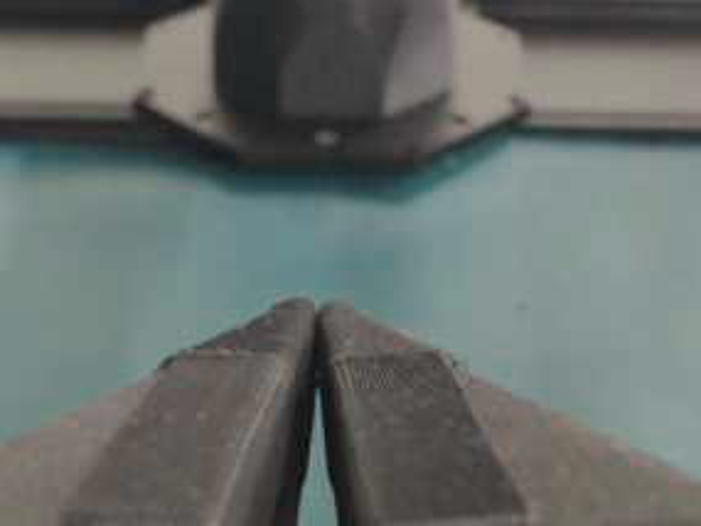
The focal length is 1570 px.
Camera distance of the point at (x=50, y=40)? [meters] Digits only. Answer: 0.876
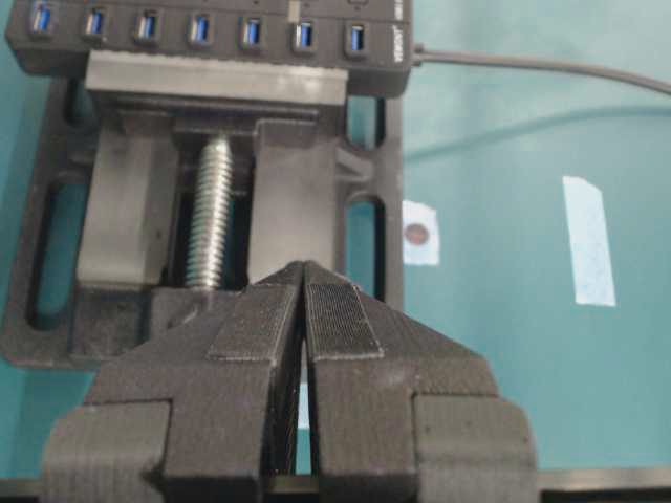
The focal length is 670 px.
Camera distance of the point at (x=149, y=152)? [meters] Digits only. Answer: 0.269
